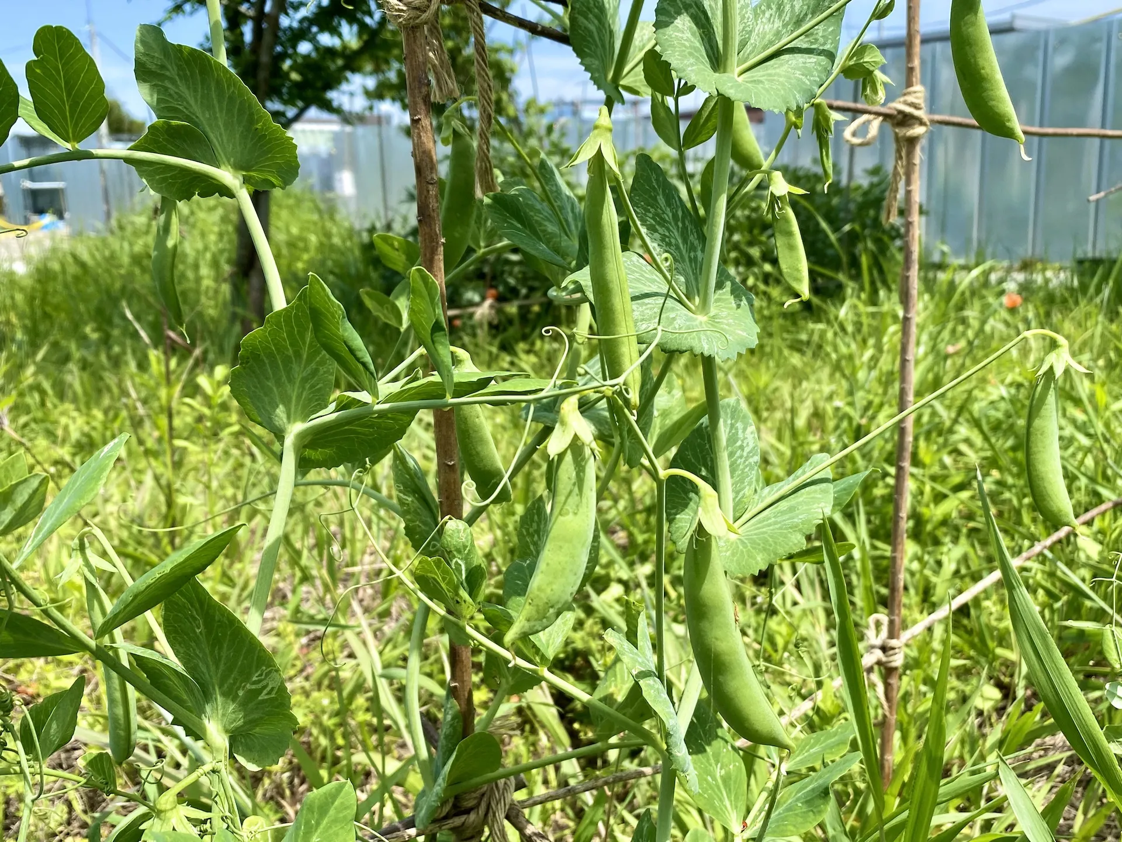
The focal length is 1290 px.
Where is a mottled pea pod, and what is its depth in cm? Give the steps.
Location: (609, 283)
Edges: (609, 124), (634, 409)
Size in pixels = √((634 − 609)² + (409 − 124)²) = 286 px
Real size ≈ 9.2 cm
Depth = focal length × real size / size in pixels = 1290 × 9.2 / 286 = 41.5 cm
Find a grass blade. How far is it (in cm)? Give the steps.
Location: (853, 672)
Edges: (824, 519), (882, 828)
Size in pixels = √((882 − 824)² + (828 − 519)²) = 314 px
Real size ≈ 11.2 cm
Depth = focal length × real size / size in pixels = 1290 × 11.2 / 314 = 46.0 cm
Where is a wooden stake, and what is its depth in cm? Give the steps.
Location: (435, 268)
Edges: (413, 27), (463, 734)
Size in pixels = √((463 − 413)² + (734 − 27)²) = 709 px
Real size ≈ 25.4 cm
Depth = focal length × real size / size in pixels = 1290 × 25.4 / 709 = 46.2 cm
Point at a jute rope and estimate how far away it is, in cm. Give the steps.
Location: (901, 133)
Edges: (884, 224), (906, 88)
Size in pixels = √((906 − 884)² + (224 − 88)²) = 138 px
Real size ≈ 6.3 cm
Depth = focal length × real size / size in pixels = 1290 × 6.3 / 138 = 58.9 cm
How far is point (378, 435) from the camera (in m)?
0.44
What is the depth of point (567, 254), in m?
0.49
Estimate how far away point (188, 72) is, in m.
0.42
